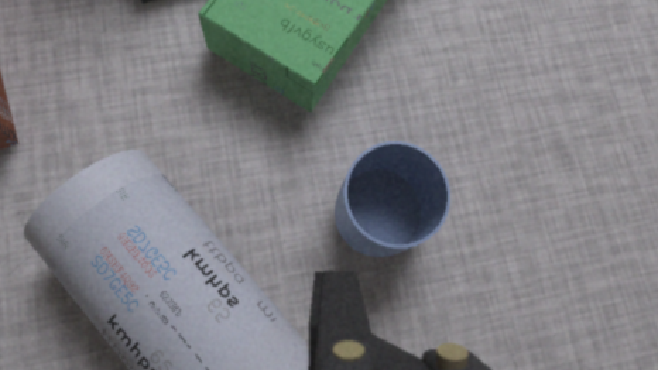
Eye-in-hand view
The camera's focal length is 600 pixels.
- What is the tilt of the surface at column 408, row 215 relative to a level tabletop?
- 0°
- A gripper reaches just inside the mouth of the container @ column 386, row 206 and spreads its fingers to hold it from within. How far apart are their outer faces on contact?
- 45 millimetres
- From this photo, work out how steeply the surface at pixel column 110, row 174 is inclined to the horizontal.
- 29°
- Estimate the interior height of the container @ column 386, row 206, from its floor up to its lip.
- 49 millimetres
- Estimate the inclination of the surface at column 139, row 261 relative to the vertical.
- 87°
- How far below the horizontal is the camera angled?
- 78°
